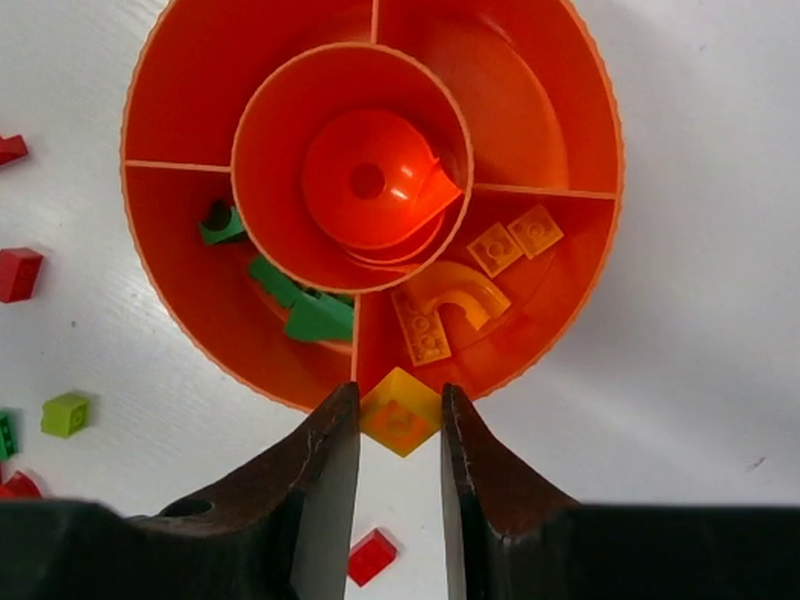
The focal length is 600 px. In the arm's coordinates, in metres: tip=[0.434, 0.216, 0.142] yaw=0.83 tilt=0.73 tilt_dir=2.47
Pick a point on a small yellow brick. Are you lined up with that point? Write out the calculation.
Small yellow brick: pixel (400, 415)
Going straight down, the gripper lands at: (399, 397)
Error right in the picture ≈ 0.001 m
Error up in the picture ≈ -0.004 m
Picture right, in the arm's axes = (cos(yaw), sin(yaw)) = (cos(0.83), sin(0.83)) = (0.675, 0.738)
Picture up, in the arm's axes = (-sin(yaw), cos(yaw)) = (-0.738, 0.675)
Move = error right × picture right + error up × picture up = 0.001 × (0.675, 0.738) + (-0.004) × (-0.738, 0.675) = (0.004, -0.002) m
Target = tip + move = (0.434, 0.216) + (0.004, -0.002) = (0.438, 0.214) m
Length of the move = √(0.004² + (-0.002)²) = 0.004 m
Lined up (within 0.02 m)? 0.004 < 0.02, so yes
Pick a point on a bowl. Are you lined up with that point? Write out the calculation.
Bowl: pixel (228, 55)
Going straight down, the gripper lands at: (399, 397)
Error right in the picture ≈ -0.064 m
Error up in the picture ≈ 0.101 m
Picture right, in the arm's axes = (cos(yaw), sin(yaw)) = (cos(0.83), sin(0.83)) = (0.675, 0.738)
Picture up, in the arm's axes = (-sin(yaw), cos(yaw)) = (-0.738, 0.675)
Move = error right × picture right + error up × picture up = -0.064 × (0.675, 0.738) + 0.101 × (-0.738, 0.675) = (-0.118, 0.021) m
Target = tip + move = (0.434, 0.216) + (-0.118, 0.021) = (0.316, 0.237) m
Length of the move = √((-0.118)² + 0.021²) = 0.120 m
Lined up (within 0.02 m)? 0.120 ≥ 0.02, so no
